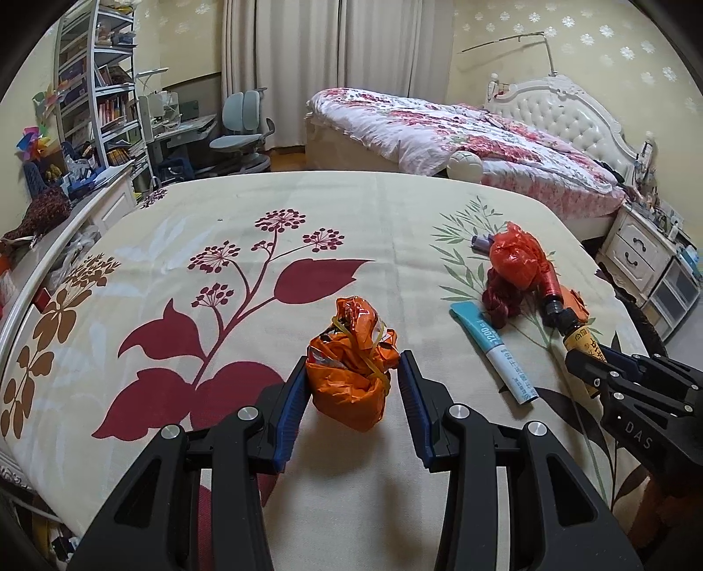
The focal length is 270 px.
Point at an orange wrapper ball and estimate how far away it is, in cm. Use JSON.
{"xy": [350, 357], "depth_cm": 10.7}
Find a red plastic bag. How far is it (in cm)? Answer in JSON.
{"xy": [518, 258], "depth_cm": 17.2}
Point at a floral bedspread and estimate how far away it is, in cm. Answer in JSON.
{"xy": [416, 133], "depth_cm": 66.6}
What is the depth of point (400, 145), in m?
0.679
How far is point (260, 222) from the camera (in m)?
0.286
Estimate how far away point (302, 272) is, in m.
0.226
